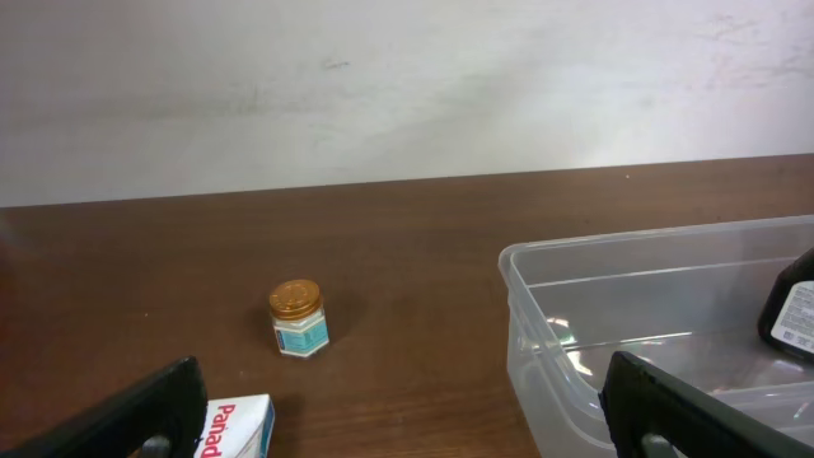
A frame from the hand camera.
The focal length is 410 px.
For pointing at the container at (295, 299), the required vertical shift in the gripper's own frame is down.
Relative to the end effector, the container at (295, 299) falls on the left.
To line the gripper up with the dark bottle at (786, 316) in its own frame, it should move 27.5 centimeters right and 11.4 centimeters down.
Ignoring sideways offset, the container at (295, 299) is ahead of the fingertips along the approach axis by 18.3 centimeters.
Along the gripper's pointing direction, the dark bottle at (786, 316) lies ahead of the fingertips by 16.9 centimeters.
